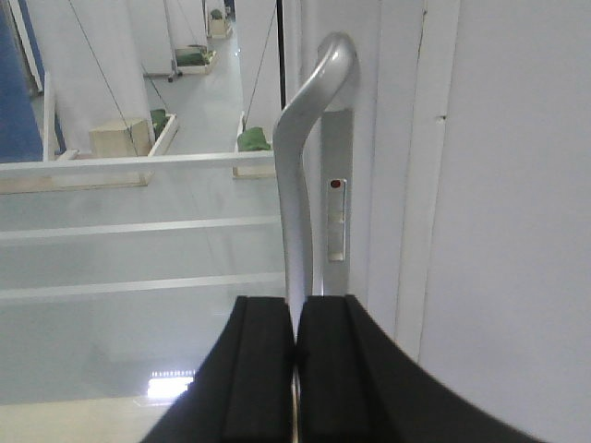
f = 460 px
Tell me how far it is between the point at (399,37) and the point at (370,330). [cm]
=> 30.1 centimetres
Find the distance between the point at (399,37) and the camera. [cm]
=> Approximately 34.9 centimetres.
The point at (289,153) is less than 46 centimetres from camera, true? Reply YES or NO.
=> YES
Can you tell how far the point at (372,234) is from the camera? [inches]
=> I'd say 16.8 inches.
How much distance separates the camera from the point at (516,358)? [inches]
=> It's roughly 20.5 inches from the lens.
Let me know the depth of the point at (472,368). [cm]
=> The camera is 52.1 centimetres from the point at (472,368).
